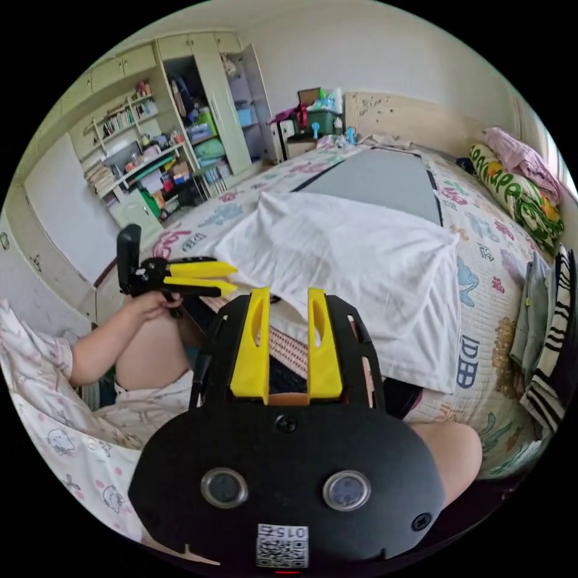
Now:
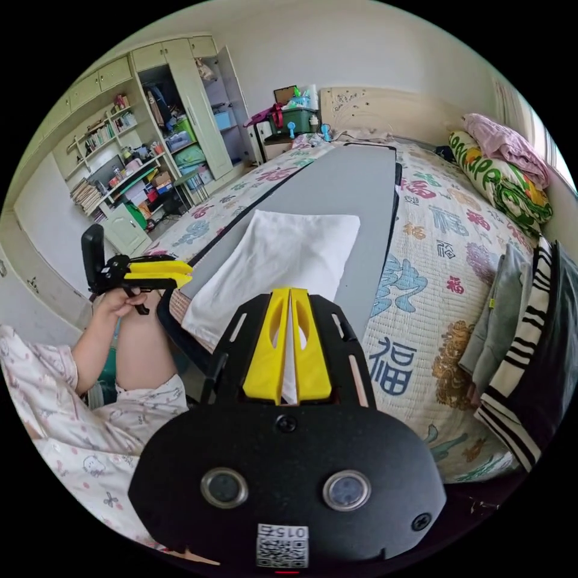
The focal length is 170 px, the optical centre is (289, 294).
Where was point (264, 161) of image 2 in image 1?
[285, 159]
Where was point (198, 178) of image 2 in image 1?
[216, 172]
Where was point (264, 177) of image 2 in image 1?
[296, 170]
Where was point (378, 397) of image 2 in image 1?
[453, 391]
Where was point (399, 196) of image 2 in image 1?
[439, 199]
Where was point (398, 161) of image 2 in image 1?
[426, 168]
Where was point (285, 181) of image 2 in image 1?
[320, 175]
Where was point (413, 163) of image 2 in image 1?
[440, 171]
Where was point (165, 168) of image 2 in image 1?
[184, 159]
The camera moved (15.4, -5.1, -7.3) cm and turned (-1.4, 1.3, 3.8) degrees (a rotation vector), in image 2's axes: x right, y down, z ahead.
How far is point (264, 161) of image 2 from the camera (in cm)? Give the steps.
In image 1: (285, 159)
Lens distortion: too large to triangulate
Depth ≈ 242.7 cm
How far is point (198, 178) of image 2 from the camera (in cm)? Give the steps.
In image 1: (216, 172)
Lens distortion: too large to triangulate
Depth ≈ 255.6 cm
